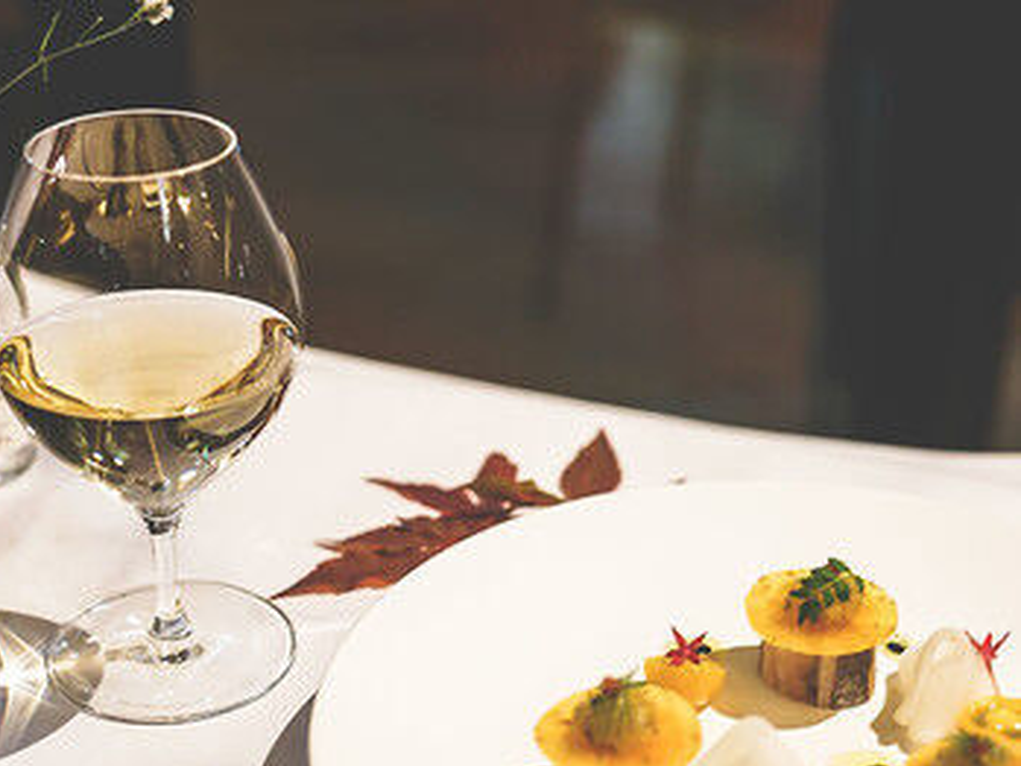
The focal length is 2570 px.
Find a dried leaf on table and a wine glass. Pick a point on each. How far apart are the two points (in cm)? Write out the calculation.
Dried leaf on table: at (449, 518), depth ≈ 86.5 cm
Wine glass: at (147, 381), depth ≈ 74.2 cm
Gap across the image ≈ 9.4 cm
Depth gap = 86.5 - 74.2 = 12.3 cm
Total distance = √(gap across the image² + depth gap²) = √(9.4² + 12.3²) = 15.5 cm
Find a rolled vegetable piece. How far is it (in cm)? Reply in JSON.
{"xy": [621, 758], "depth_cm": 67.1}
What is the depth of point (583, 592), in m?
0.771
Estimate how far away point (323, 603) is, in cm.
82.3
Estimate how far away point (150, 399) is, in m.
0.738
